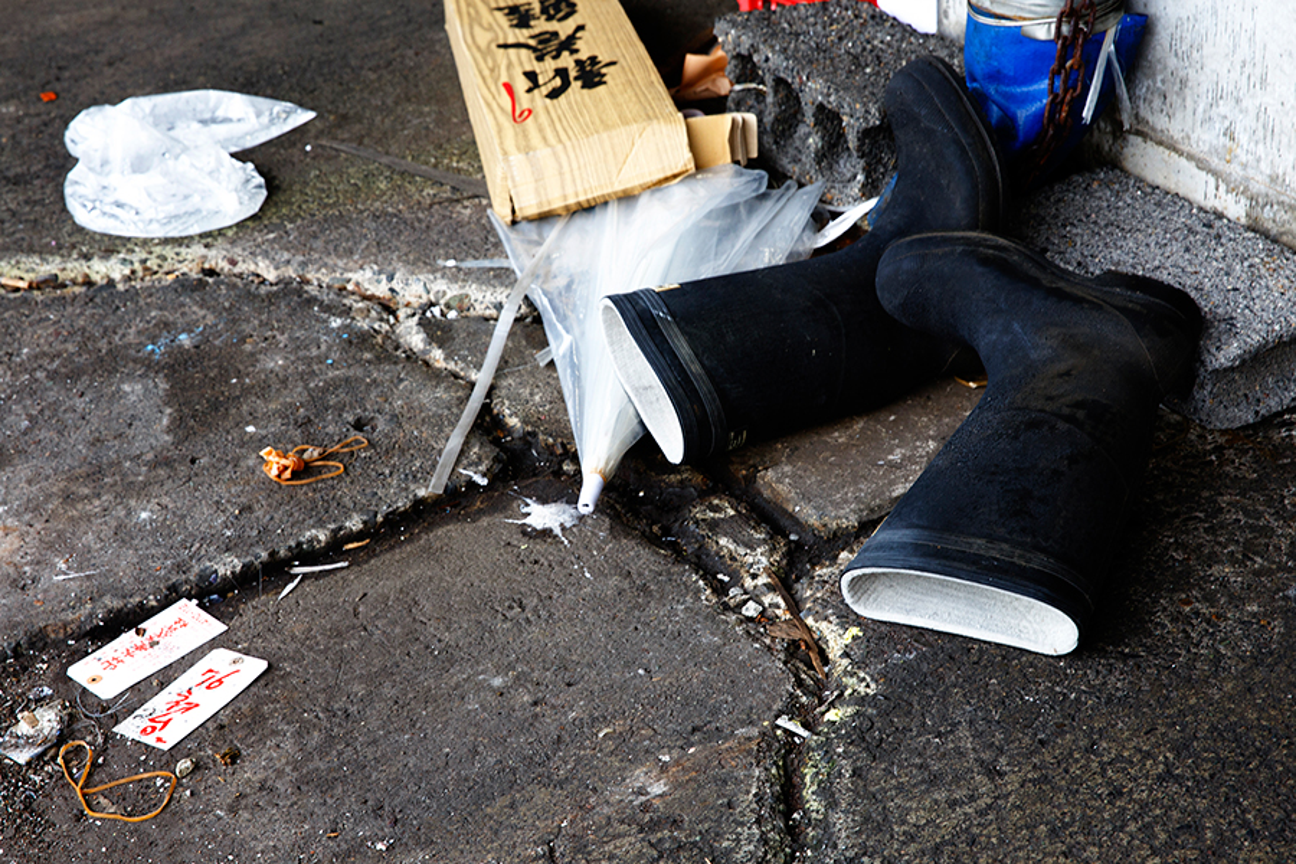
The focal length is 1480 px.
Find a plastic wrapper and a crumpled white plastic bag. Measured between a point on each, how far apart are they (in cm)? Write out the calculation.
Plastic wrapper: pixel (642, 261), depth ≈ 138.2 cm
Crumpled white plastic bag: pixel (170, 162), depth ≈ 164.3 cm
Difference in the image plane ≈ 54.3 cm
Depth difference = 164.3 − 138.2 = 26.1 cm
Straight-line distance = √(difference in the image plane² + depth difference²) = √(54.3² + 26.1²) = 60.2 cm
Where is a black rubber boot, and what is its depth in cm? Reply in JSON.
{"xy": [1023, 441], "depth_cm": 103.6}
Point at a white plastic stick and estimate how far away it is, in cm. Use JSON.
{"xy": [488, 366], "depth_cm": 132.4}
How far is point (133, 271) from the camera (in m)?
1.511
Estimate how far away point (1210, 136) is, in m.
1.260
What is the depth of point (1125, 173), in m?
1.356
